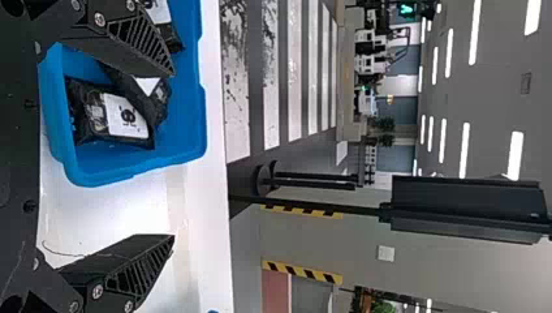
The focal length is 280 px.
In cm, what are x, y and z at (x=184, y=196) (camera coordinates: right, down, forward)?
(-18.2, 8.1, 55.7)

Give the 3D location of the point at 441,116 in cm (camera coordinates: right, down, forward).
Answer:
(464.3, -108.5, 784.8)

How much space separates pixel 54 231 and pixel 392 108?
521.88 inches

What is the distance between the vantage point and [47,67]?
0.27 meters

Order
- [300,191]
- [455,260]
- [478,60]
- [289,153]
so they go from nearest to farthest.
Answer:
[455,260] → [300,191] → [289,153] → [478,60]

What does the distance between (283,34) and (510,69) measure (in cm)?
323.5

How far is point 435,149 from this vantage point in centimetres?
848.1

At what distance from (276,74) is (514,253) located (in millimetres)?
2526

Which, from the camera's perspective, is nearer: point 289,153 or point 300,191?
point 300,191

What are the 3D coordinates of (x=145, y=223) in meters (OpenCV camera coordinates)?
(-0.219, 0.114, 0.469)

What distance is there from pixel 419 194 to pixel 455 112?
20.074 feet

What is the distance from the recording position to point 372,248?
239.8 centimetres

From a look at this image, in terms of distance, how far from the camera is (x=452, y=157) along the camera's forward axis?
6.50 m

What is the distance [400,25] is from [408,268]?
35.345 ft

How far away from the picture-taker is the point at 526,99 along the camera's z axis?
3.37 metres

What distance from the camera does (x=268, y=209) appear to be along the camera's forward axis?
2.71 meters

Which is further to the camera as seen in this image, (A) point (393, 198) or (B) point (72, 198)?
(A) point (393, 198)

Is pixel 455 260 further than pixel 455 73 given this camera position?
No

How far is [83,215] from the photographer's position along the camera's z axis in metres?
0.37

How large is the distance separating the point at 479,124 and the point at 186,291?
5789mm

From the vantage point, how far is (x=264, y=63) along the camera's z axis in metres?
2.71

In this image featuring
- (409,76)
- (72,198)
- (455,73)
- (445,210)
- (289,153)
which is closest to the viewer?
(72,198)

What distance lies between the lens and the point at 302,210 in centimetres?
258.9
